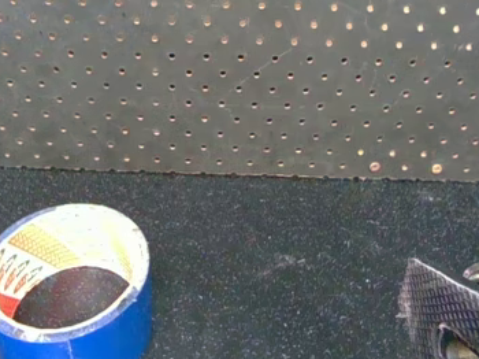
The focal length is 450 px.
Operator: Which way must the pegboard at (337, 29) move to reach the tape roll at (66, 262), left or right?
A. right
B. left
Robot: B.
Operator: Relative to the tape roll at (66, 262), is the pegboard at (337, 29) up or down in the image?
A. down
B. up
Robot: B.
